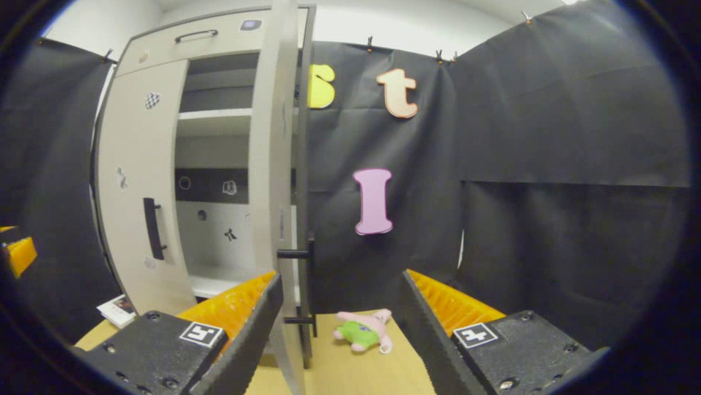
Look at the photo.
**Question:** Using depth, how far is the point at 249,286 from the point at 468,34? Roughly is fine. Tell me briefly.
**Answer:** Roughly 44 inches in a straight line.

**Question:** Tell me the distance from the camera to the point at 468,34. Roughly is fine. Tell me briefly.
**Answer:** 25 inches.

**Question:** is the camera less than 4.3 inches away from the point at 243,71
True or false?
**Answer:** false

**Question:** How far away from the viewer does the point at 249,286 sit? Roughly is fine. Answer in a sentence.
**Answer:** I'd estimate 4 inches.

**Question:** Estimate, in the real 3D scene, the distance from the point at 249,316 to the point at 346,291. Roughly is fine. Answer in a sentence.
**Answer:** The distance is about 24 inches.

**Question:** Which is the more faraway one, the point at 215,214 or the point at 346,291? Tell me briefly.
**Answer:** The point at 346,291, by depth.

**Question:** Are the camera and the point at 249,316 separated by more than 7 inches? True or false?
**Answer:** false

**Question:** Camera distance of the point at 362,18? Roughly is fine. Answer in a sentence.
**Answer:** I'd estimate 22 inches.

